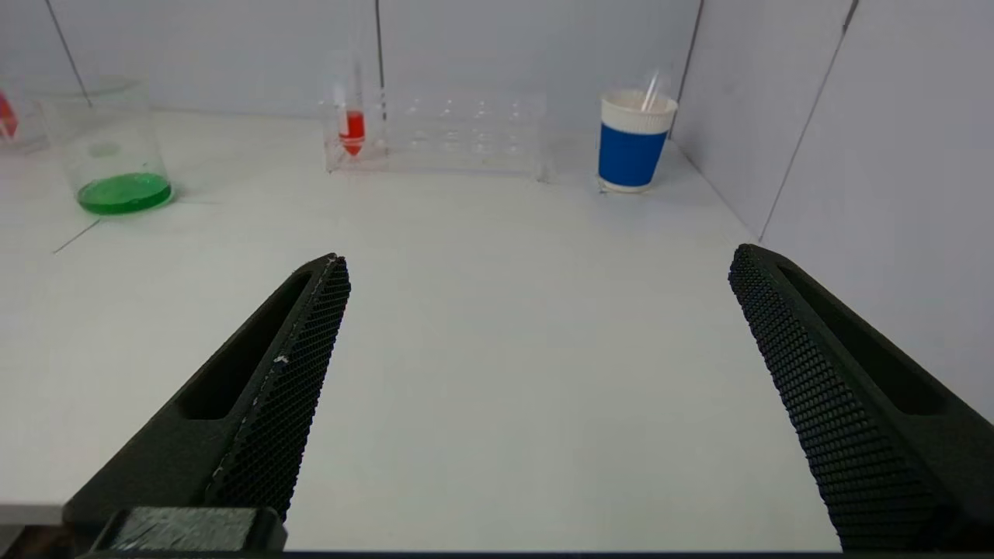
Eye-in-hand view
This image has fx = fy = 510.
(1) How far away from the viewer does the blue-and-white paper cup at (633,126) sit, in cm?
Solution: Approx. 49.6 cm
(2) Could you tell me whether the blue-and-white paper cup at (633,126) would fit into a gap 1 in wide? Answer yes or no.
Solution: No
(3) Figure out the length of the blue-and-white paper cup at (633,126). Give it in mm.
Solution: Approx. 110 mm
